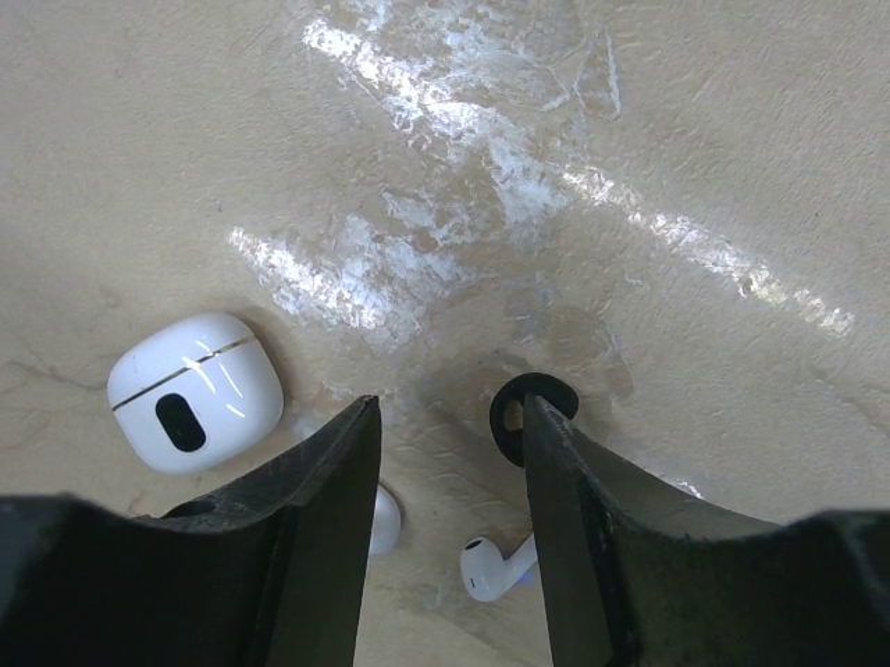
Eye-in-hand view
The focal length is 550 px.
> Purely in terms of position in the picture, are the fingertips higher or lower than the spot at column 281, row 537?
In the picture, the fingertips appear higher than the spot at column 281, row 537.
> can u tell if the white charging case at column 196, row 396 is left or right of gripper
Left, judging by the image.
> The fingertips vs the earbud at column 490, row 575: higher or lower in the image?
In the image, the fingertips appear higher than the earbud at column 490, row 575.
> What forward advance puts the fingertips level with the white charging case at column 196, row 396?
8 millimetres in the pointing direction.
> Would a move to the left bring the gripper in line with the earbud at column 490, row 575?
No.
